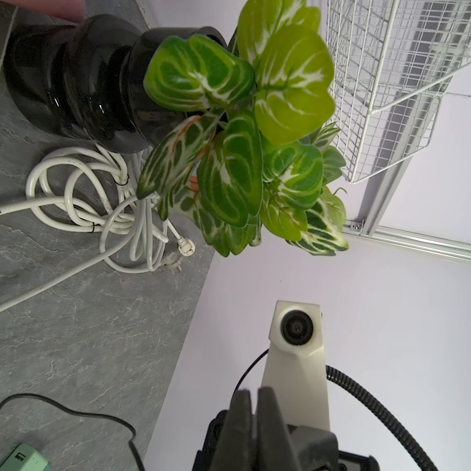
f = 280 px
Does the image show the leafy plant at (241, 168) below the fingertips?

No.

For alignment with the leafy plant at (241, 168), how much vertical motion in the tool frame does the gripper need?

Up 59 mm.

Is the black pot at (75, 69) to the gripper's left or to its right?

Left.

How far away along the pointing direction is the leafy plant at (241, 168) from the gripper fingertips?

Approx. 71 mm.

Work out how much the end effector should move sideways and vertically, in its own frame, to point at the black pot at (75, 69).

Left 131 mm, up 104 mm.

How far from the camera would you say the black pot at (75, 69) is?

Approx. 213 mm.

